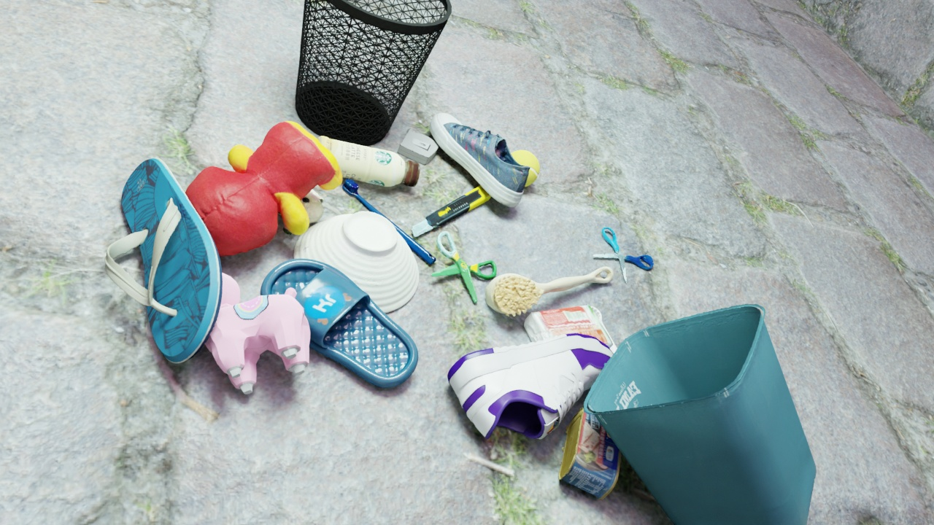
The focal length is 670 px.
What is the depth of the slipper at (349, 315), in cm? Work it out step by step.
Edge pixels: (281, 263), (403, 382)
Actual span parallel to the image plane ≈ 20.8 cm
Span in pixels = √((403 - 281)² + (382 - 263)²) = 170 px
Depth = focal length · actual span / span in pixels = 670 · 20.8 / 170 = 82.0 cm
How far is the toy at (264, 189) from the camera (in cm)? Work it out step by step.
Edge pixels: (205, 224), (333, 154)
Actual span parallel to the image plane ≈ 18.7 cm
Span in pixels = √((333 - 205)² + (224 - 154)²) = 146 px
Depth = focal length · actual span / span in pixels = 670 · 18.7 / 146 = 85.8 cm
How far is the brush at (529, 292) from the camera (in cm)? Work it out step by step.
Edge pixels: (485, 290), (610, 281)
Actual span parallel to the image plane ≈ 19.1 cm
Span in pixels = √((610 - 485)² + (290 - 281)²) = 125 px
Depth = focal length · actual span / span in pixels = 670 · 19.1 / 125 = 102.4 cm
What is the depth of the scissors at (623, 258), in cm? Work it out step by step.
Edge pixels: (601, 230), (653, 267)
Actual span parallel to the image plane ≈ 11.2 cm
Span in pixels = √((653 - 601)² + (267 - 230)²) = 64 px
Depth = focal length · actual span / span in pixels = 670 · 11.2 / 64 = 117.2 cm
